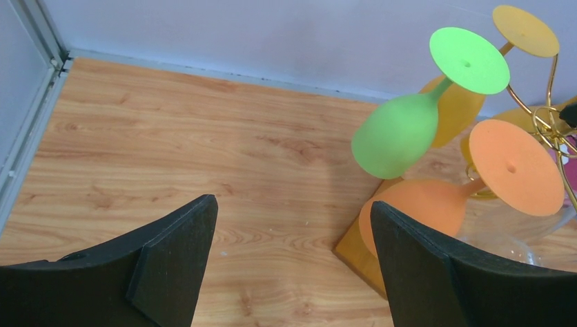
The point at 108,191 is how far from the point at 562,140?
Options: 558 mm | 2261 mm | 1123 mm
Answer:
558 mm
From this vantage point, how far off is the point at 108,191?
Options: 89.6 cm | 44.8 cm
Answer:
44.8 cm
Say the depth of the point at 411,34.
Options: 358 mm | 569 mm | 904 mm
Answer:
569 mm
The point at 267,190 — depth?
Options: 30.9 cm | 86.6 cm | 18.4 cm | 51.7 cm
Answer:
51.7 cm
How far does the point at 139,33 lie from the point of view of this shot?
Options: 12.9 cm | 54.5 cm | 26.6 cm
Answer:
54.5 cm
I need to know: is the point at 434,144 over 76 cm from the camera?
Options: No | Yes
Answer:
No
